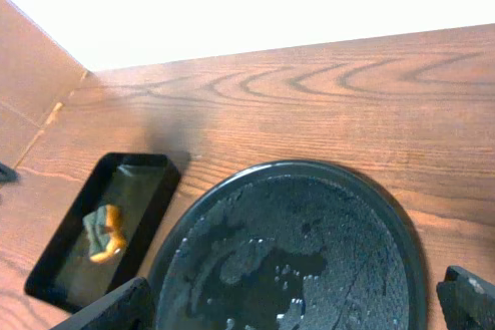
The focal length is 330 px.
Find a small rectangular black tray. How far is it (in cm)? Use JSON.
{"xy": [133, 180], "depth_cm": 60.6}
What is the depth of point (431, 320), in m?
0.321
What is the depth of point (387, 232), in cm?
37.6
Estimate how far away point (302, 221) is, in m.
0.429
